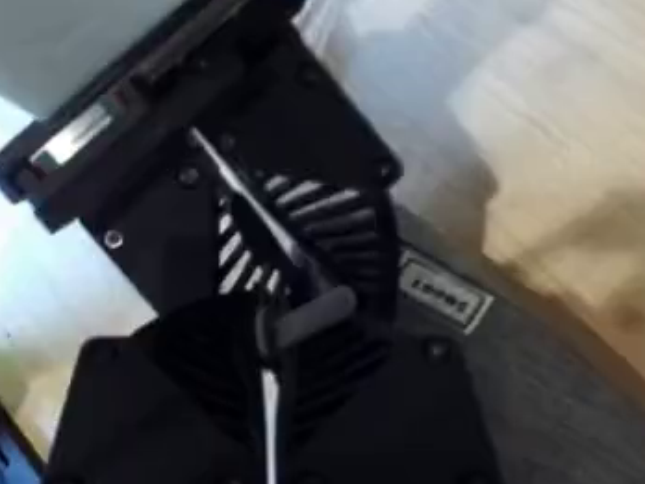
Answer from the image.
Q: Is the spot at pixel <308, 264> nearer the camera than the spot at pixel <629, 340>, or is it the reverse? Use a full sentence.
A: Looking at the spot at pixel <308, 264> and the spot at pixel <629, 340>, what sits nearer the lens is the spot at pixel <308, 264>.
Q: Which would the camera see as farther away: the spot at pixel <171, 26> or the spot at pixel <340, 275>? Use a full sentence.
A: Of the two, the spot at pixel <171, 26> and the spot at pixel <340, 275>, the farther is the spot at pixel <340, 275>.
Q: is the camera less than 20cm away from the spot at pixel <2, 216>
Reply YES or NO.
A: NO
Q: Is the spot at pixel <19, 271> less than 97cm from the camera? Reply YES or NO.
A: YES
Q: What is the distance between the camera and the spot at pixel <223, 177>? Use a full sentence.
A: From the look of it, the spot at pixel <223, 177> is 20.5cm from the camera.
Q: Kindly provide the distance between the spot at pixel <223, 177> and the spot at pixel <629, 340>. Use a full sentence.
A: The straight-line distance between the spot at pixel <223, 177> and the spot at pixel <629, 340> is 18.2cm.
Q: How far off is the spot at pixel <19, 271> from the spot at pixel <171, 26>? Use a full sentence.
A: As the crow flies, the spot at pixel <171, 26> to the spot at pixel <19, 271> is 28.4cm.
